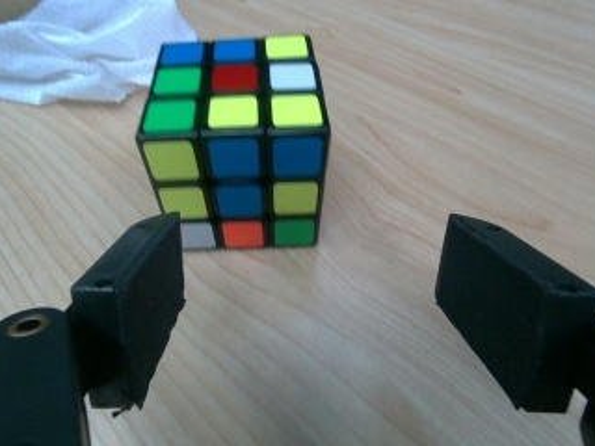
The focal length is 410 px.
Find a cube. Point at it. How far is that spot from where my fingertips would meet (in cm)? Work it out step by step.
Where the fingertips would meet: pixel (302, 246), depth ≈ 11.2 cm
Cube: pixel (235, 132), depth ≈ 11.5 cm
Ahead = object depth - fingertip depth = 11.5 - 11.2 = 0.3 cm
Right of the fingertips ≈ -1.9 cm
Down from the fingertips ≈ -3.2 cm
Straight-line distance = √(ahead² + right² + down²) = √(0.3² + (-1.9)² + (-3.2)²) = 3.7 cm
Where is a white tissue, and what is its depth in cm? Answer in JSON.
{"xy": [75, 51], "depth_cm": 22.0}
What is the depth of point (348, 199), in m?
0.172
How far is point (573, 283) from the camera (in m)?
0.067
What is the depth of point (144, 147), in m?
0.116
